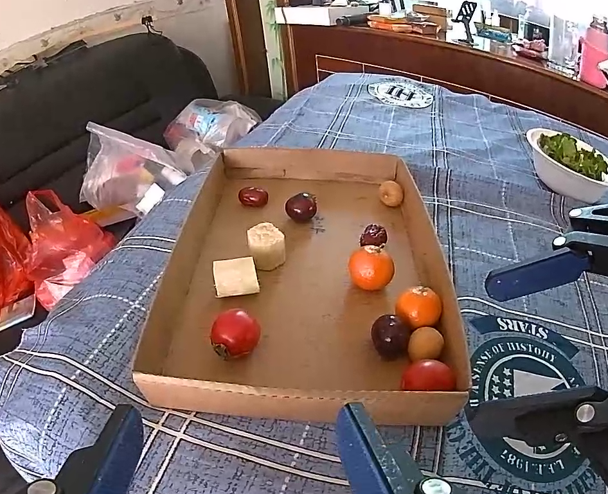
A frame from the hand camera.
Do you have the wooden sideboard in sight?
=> yes
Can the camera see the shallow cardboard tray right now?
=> yes
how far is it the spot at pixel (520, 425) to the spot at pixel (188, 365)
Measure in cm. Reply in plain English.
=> Roughly 20.9 centimeters in a straight line.
